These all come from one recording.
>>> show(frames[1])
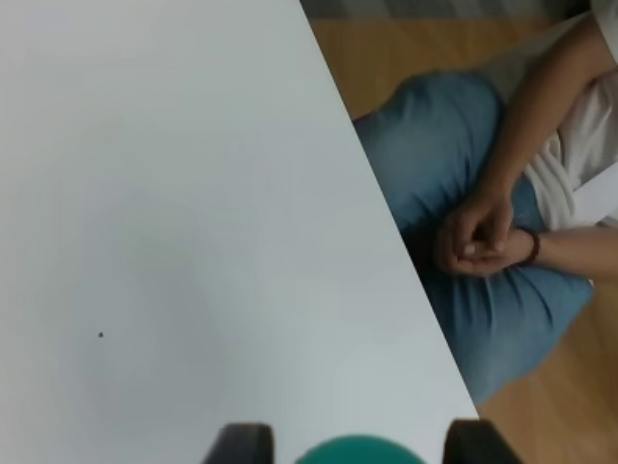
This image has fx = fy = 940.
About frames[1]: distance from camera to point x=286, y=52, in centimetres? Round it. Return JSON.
{"estimate_cm": 63}
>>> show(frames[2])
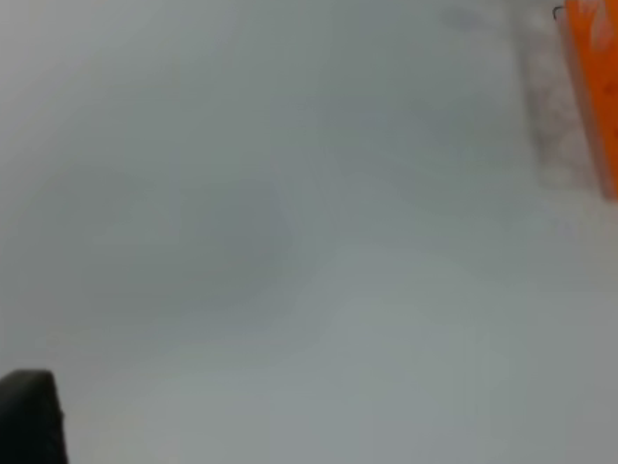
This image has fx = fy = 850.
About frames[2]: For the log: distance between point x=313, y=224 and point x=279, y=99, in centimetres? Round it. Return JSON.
{"estimate_cm": 10}
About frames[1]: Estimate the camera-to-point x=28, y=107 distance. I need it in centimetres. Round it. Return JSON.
{"estimate_cm": 44}
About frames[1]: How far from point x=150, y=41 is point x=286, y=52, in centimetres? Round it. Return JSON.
{"estimate_cm": 13}
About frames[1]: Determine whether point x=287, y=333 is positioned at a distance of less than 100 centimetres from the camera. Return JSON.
{"estimate": true}
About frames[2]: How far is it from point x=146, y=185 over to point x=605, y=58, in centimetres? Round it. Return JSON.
{"estimate_cm": 28}
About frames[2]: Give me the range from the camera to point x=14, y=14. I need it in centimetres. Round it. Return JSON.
{"estimate_cm": 55}
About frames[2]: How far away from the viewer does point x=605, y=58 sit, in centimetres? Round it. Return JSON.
{"estimate_cm": 50}
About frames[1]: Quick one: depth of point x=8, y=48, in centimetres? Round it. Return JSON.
{"estimate_cm": 44}
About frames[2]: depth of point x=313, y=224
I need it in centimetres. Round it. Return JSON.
{"estimate_cm": 46}
